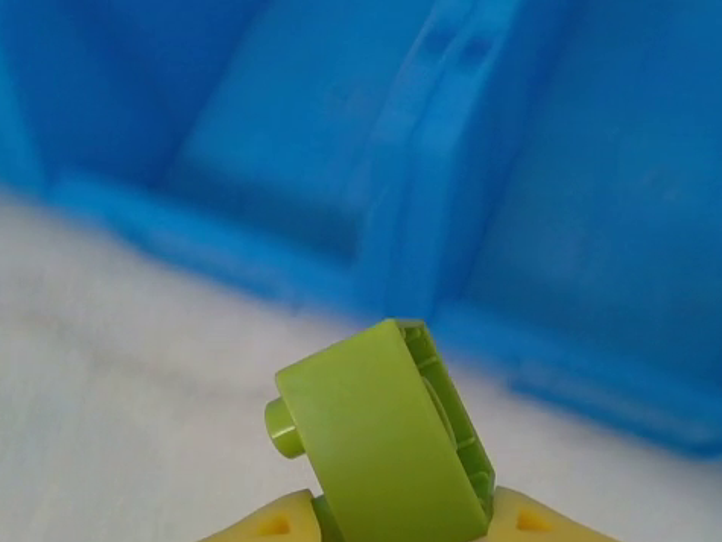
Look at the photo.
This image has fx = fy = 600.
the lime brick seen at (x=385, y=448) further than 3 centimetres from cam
Yes
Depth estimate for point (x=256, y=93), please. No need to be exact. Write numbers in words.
Thirty centimetres
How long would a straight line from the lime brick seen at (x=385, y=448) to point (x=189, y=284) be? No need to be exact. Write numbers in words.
Twenty-one centimetres
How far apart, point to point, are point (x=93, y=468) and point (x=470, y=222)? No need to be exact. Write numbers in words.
Eighteen centimetres
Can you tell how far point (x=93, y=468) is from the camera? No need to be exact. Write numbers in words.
Twenty-five centimetres
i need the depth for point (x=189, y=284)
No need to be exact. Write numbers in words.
Twenty-seven centimetres
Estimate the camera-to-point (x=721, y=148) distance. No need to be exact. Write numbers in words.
Twenty-six centimetres
